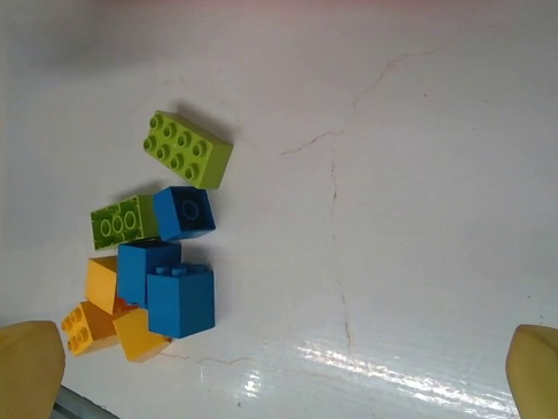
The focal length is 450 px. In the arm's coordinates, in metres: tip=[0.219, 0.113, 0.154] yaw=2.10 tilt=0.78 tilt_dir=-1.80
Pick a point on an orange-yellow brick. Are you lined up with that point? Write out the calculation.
Orange-yellow brick: pixel (139, 343)
Where the gripper would land if it went straight down: (464, 265)
Gap right in the picture ≈ -0.214 m
Gap up in the picture ≈ -0.072 m
Picture right, in the arm's axes = (cos(yaw), sin(yaw)) = (cos(2.10), sin(2.10)) = (-0.505, 0.863)
Picture up, in the arm's axes = (-sin(yaw), cos(yaw)) = (-0.863, -0.505)
Move = gap right · picture right + gap up · picture up = -0.214 · (-0.505, 0.863) + (-0.072) · (-0.863, -0.505) = (0.170, -0.148) m
Target = tip + move = (0.219, 0.113) + (0.170, -0.148) = (0.389, -0.035) m
Length of the move = √(0.170² + (-0.148)²) = 0.225 m
Lined up (within 0.02 m)? 0.225 ≥ 0.02, so no
